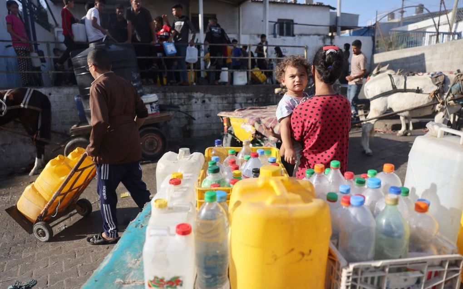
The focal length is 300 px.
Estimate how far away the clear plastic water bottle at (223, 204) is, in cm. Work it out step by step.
Endpoints: (224, 191), (227, 216)
Actual size ≈ 12.1 cm
Apparent size = √((227 - 224)² + (216 - 191)²) = 25 px
Distance = focal length · actual size / apparent size = 300 · 12.1 / 25 = 145.2 cm
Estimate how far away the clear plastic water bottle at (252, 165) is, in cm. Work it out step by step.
Endpoints: (257, 152), (244, 177)
Actual size ≈ 20.5 cm
Apparent size = √((257 - 244)² + (177 - 152)²) = 28 px
Distance = focal length · actual size / apparent size = 300 · 20.5 / 28 = 219.6 cm
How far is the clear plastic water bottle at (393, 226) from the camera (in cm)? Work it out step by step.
Endpoints: (393, 194), (391, 259)
Actual size ≈ 27.0 cm
Apparent size = √((393 - 391)² + (259 - 194)²) = 65 px
Distance = focal length · actual size / apparent size = 300 · 27.0 / 65 = 124.6 cm
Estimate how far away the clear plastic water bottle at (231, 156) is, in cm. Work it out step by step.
Endpoints: (233, 148), (225, 166)
Actual size ≈ 15.8 cm
Apparent size = √((233 - 225)² + (166 - 148)²) = 20 px
Distance = focal length · actual size / apparent size = 300 · 15.8 / 20 = 237.0 cm
